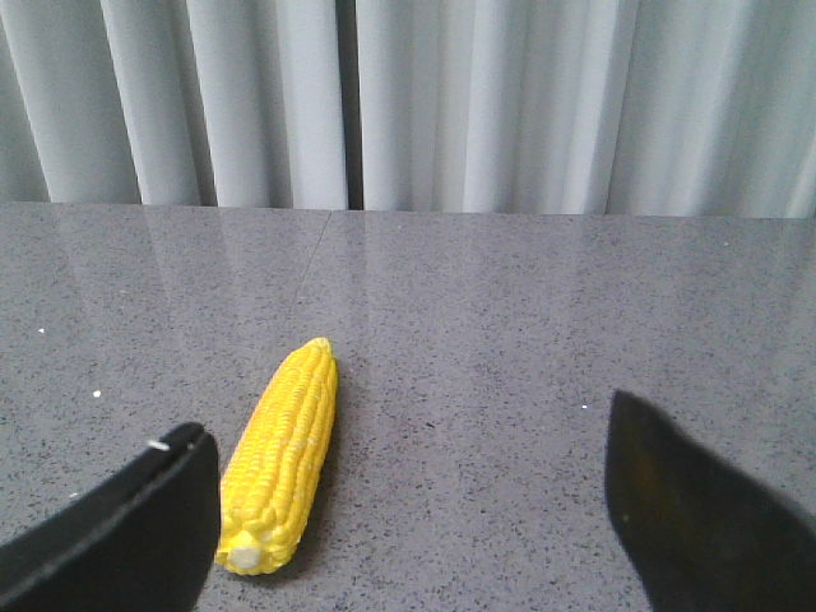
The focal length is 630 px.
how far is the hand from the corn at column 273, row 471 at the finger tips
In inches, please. 8
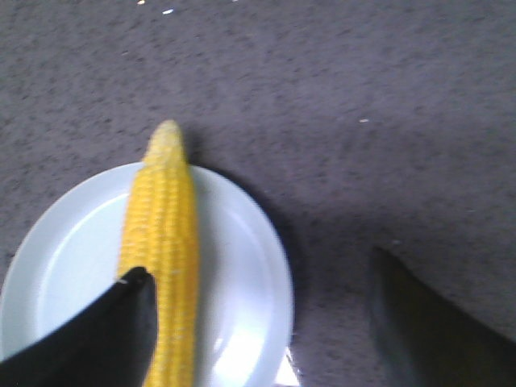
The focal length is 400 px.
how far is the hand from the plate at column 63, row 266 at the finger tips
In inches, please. 8
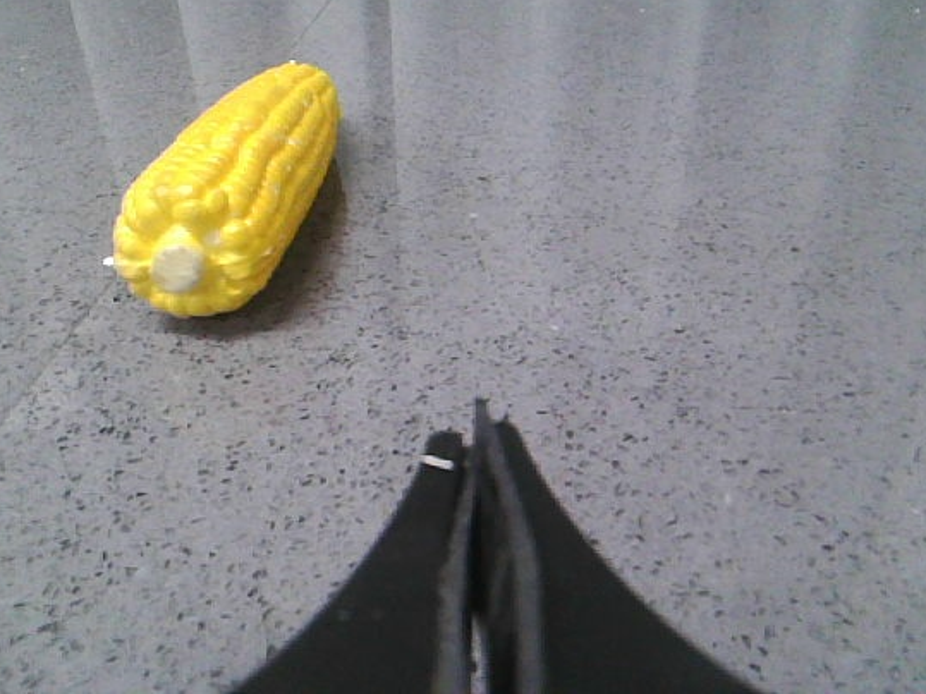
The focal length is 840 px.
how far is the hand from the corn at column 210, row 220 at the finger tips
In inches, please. 6
